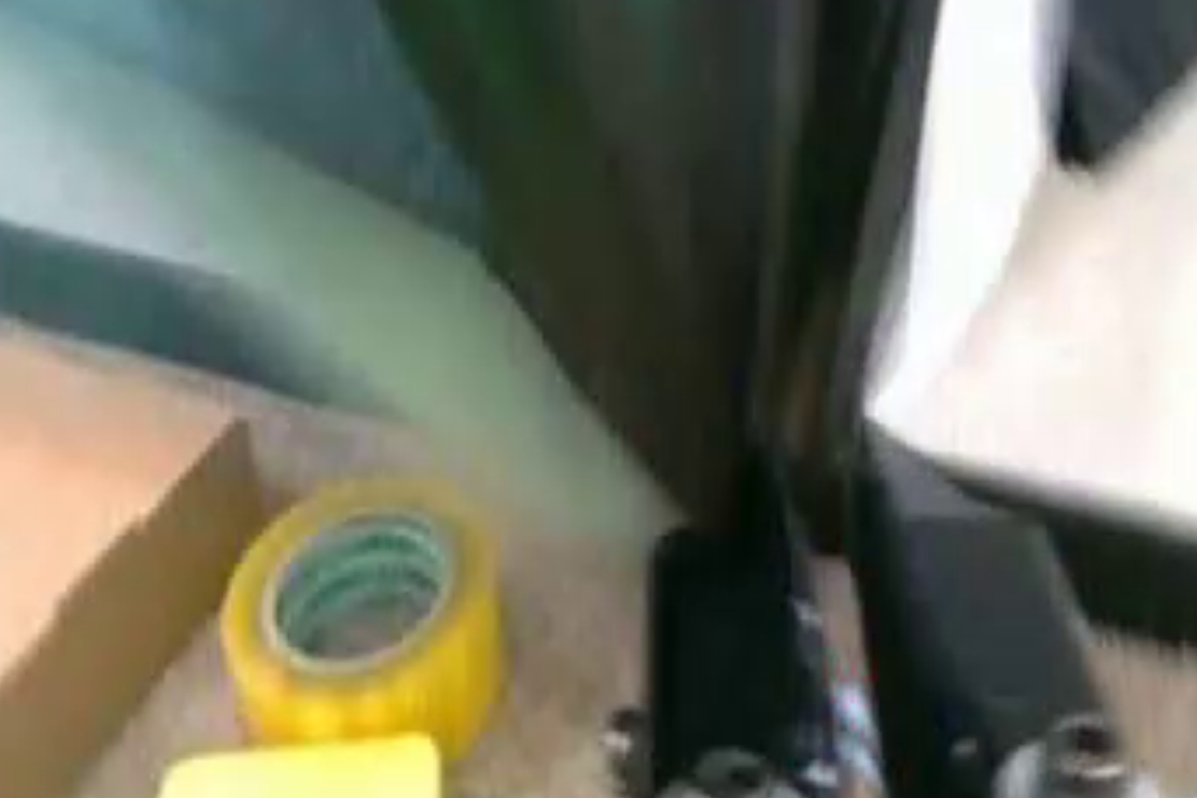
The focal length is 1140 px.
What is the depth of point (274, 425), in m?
0.659
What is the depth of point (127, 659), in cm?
52.1
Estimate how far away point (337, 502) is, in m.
0.553
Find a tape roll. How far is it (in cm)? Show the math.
Location: (365, 600)
Opposite edges: (222, 621), (498, 621)
Span in the image = 498 - 222 = 276 px
True span: about 12.3 cm
Distance from the camera = focal length * true span / span in the image = 1140 * 12.3 / 276 = 50.8 cm
